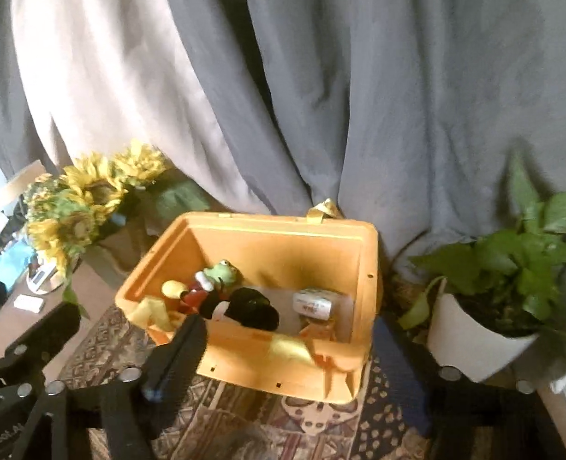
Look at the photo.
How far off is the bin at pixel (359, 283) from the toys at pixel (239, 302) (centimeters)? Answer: About 15.3 centimeters, straight-line.
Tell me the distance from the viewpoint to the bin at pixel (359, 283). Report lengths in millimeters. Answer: Maybe 291 millimeters.
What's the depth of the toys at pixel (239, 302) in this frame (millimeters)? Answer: 350 millimeters.
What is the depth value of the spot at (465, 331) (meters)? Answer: Around 0.225 meters.
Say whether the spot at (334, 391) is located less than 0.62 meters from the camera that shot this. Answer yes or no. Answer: yes
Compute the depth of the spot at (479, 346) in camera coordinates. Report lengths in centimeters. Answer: It's 21.5 centimeters away.
